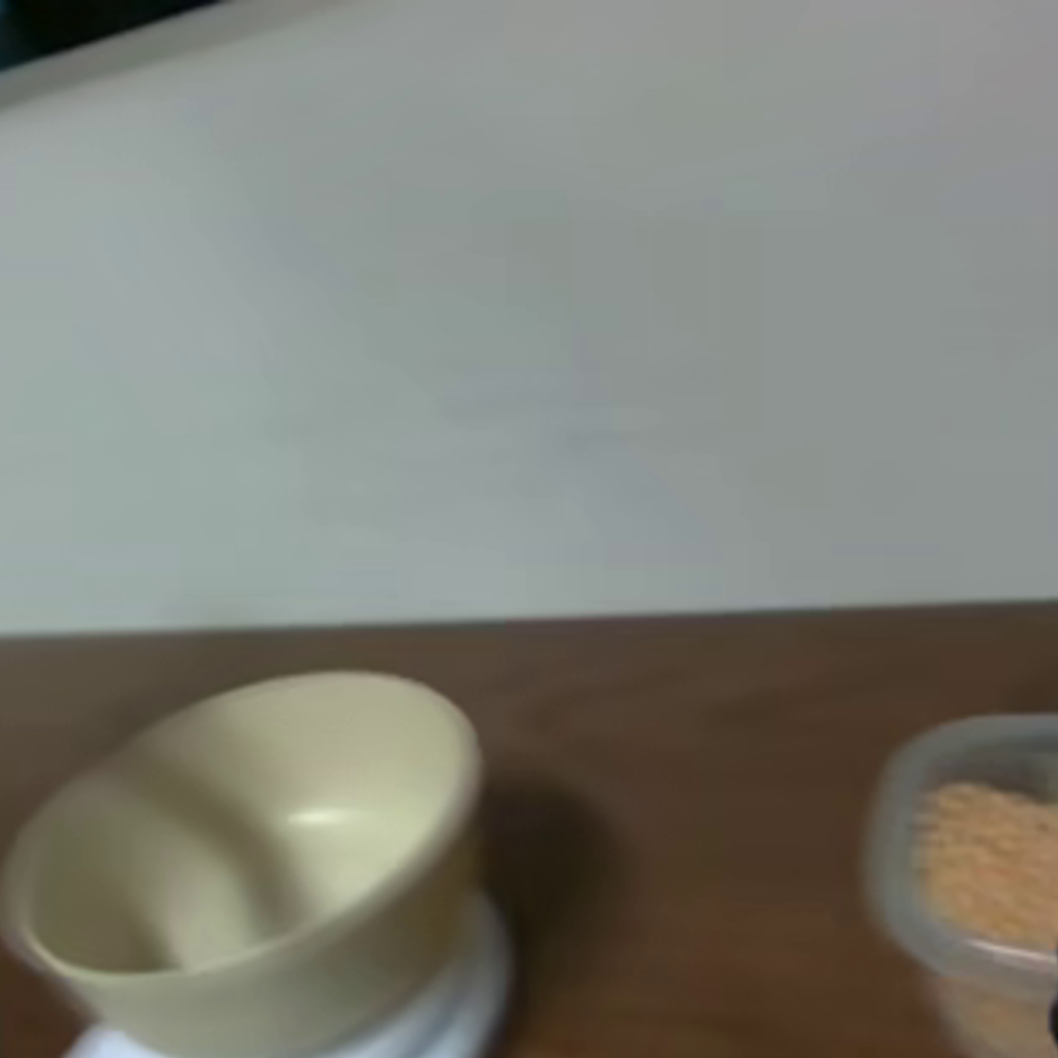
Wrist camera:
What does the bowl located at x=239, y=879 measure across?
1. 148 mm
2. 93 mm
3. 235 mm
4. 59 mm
1
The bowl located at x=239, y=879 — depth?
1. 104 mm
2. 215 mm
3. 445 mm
3
